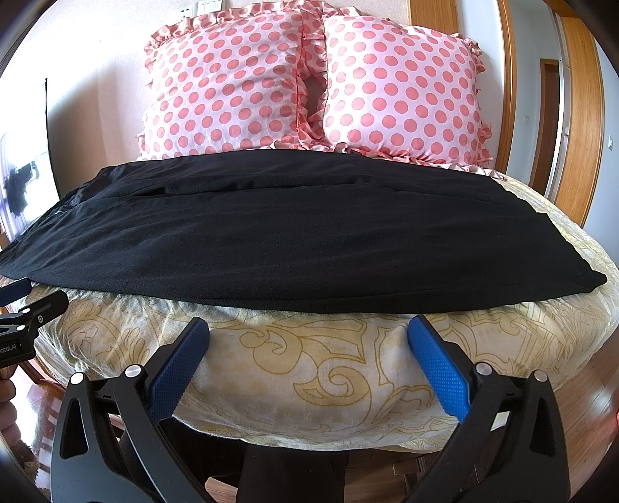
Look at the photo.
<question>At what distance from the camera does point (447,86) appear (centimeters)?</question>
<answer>roughly 35 cm</answer>
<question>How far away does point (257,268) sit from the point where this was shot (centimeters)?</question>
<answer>roughly 14 cm</answer>
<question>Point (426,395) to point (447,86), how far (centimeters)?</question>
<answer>roughly 55 cm</answer>
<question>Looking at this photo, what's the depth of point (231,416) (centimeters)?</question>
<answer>roughly 9 cm</answer>
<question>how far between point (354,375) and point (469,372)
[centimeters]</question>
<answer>roughly 5 cm</answer>
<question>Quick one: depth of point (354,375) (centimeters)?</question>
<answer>roughly 9 cm</answer>
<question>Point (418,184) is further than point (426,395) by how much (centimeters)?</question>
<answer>roughly 19 cm</answer>
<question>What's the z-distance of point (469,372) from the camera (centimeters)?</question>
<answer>roughly 6 cm</answer>
